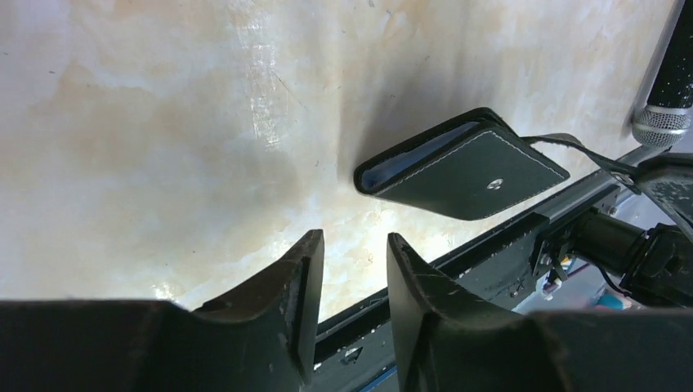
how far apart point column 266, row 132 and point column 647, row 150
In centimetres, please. My estimate is 59.7 centimetres.
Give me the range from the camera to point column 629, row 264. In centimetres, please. Roughly 37.9 centimetres from the viewpoint.
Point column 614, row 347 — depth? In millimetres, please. The camera is 31 millimetres from point column 614, row 347.
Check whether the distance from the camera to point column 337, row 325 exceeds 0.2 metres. Yes
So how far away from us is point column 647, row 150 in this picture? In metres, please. That's 0.514 metres.
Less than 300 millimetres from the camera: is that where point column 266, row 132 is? Yes
